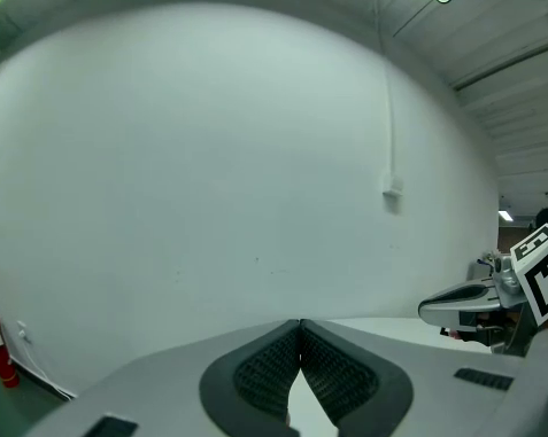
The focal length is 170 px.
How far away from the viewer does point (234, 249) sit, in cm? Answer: Looks like 56.4 cm.
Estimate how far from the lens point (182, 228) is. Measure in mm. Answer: 541 mm or so.
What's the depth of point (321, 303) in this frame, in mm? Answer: That's 598 mm.
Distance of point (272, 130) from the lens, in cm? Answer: I'd estimate 61.2 cm.
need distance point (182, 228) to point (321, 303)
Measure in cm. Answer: Around 56.1 cm.
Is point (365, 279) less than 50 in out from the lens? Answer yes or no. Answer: Yes
